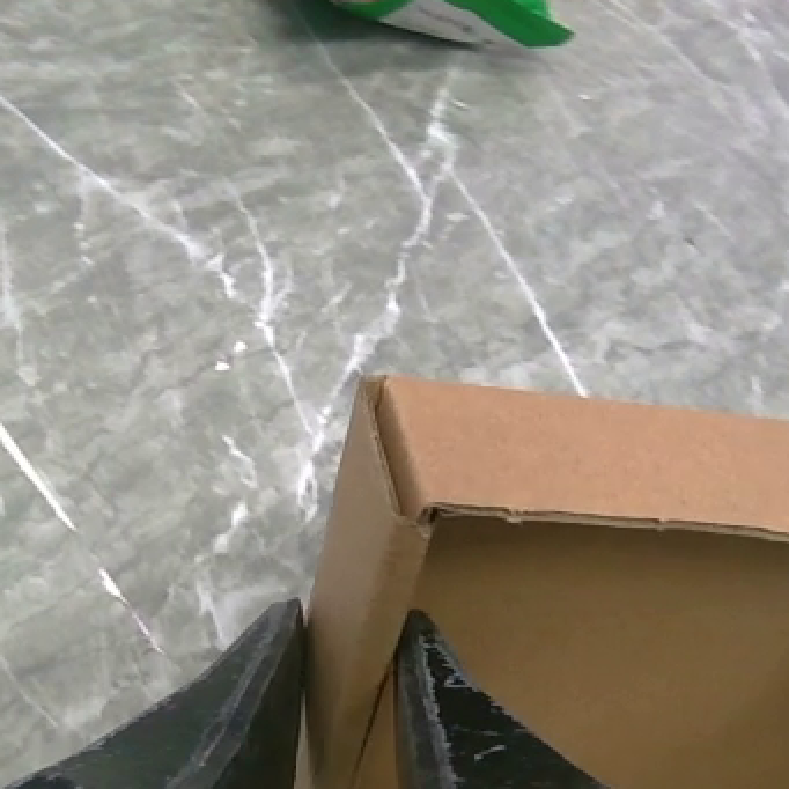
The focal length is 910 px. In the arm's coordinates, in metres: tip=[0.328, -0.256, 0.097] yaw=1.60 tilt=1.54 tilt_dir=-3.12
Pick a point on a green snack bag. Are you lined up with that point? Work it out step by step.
Green snack bag: pixel (459, 1)
Going straight down, the gripper lands at: (349, 629)
Offset right in the image ≈ 0.043 m
Offset up in the image ≈ 0.351 m
Image right, in the arm's axes = (cos(yaw), sin(yaw)) = (cos(1.60), sin(1.60)) = (-0.029, 1.000)
Image up, in the arm's axes = (-sin(yaw), cos(yaw)) = (-1.000, -0.029)
Move = offset right · image right + offset up · image up = 0.043 · (-0.029, 1.000) + 0.351 · (-1.000, -0.029) = (-0.352, 0.033) m
New position = tip + move = (0.328, -0.256) + (-0.352, 0.033) = (-0.024, -0.223) m
Length of the move = √((-0.352)² + 0.033²) = 0.354 m
Lined up (within 0.02 m)? 0.354 ≥ 0.02, so no
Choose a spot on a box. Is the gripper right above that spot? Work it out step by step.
Box: pixel (725, 607)
Going straight down, the gripper lands at: (349, 629)
Offset right in the image ≈ 0.076 m
Offset up in the image ≈ 0.020 m
Image right, in the arm's axes = (cos(yaw), sin(yaw)) = (cos(1.60), sin(1.60)) = (-0.029, 1.000)
Image up, in the arm's axes = (-sin(yaw), cos(yaw)) = (-1.000, -0.029)
Move = offset right · image right + offset up · image up = 0.076 · (-0.029, 1.000) + 0.020 · (-1.000, -0.029) = (-0.022, 0.075) m
New position = tip + move = (0.328, -0.256) + (-0.022, 0.075) = (0.306, -0.181) m
Length of the move = √((-0.022)² + 0.075²) = 0.078 m
Lined up (within 0.02 m)? 0.078 ≥ 0.02, so no
